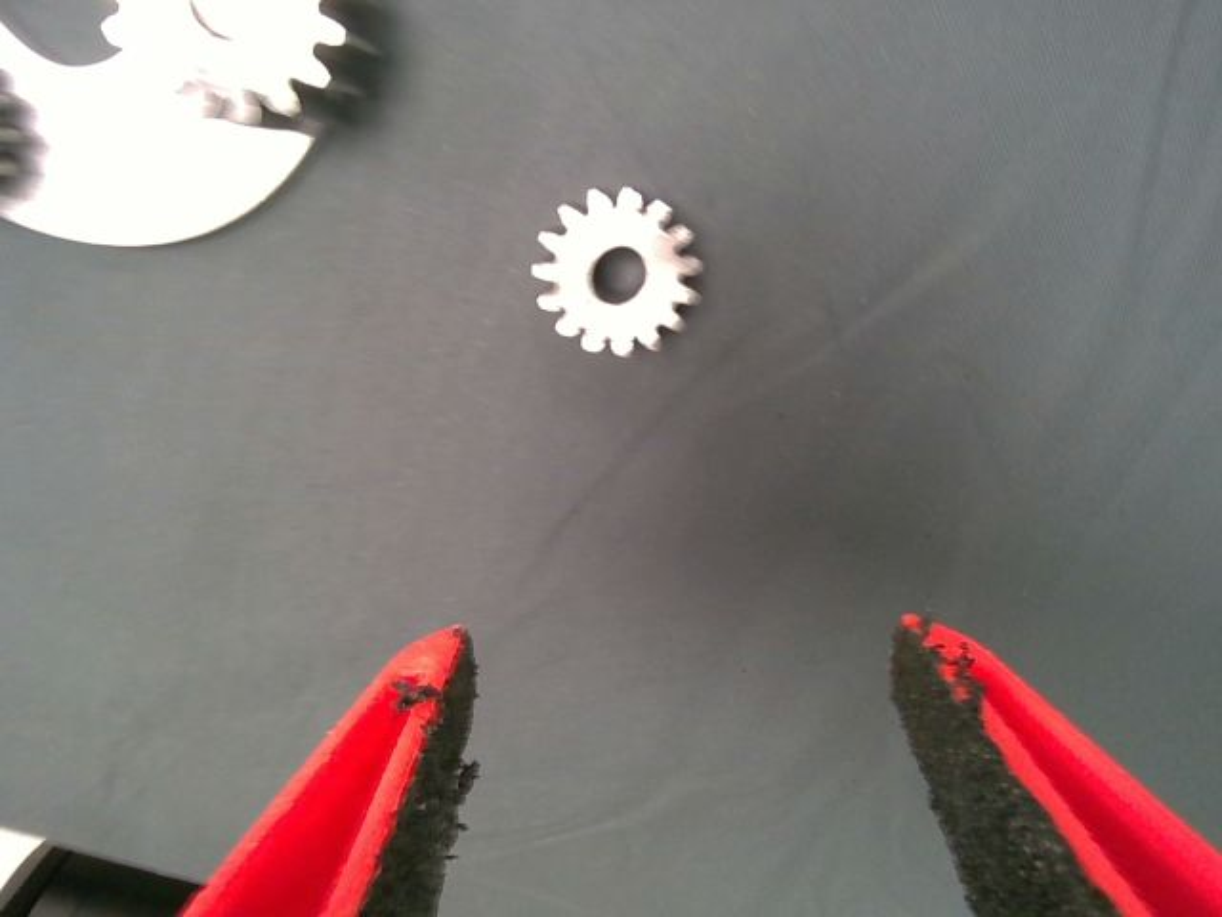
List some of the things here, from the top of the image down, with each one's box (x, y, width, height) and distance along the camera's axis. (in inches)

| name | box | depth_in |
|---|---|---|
| silver metal gear | [103, 0, 245, 124] | 6.2 |
| silver metal gear | [533, 187, 170, 170] | 7.2 |

